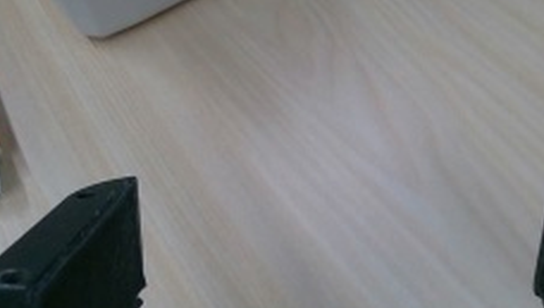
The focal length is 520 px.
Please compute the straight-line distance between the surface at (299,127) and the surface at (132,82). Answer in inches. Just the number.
3.2
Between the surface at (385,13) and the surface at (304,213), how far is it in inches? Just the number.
4.7
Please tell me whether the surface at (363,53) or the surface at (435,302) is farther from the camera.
surface at (363,53)
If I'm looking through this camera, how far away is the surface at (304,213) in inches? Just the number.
8.4
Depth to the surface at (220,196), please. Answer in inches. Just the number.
8.6
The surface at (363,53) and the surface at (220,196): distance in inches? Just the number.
4.0
